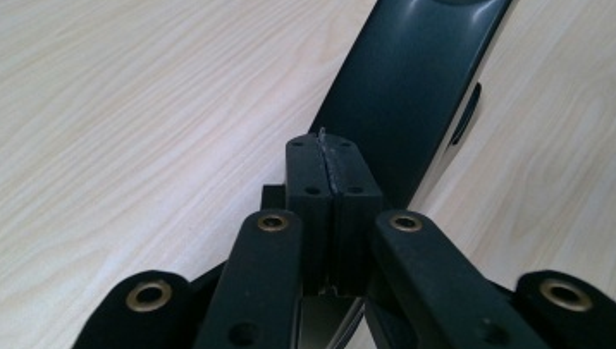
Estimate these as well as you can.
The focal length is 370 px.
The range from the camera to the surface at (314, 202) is 0.083 metres.
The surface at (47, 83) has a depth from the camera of 0.272 metres.
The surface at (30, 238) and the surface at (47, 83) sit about 0.129 metres from each other.
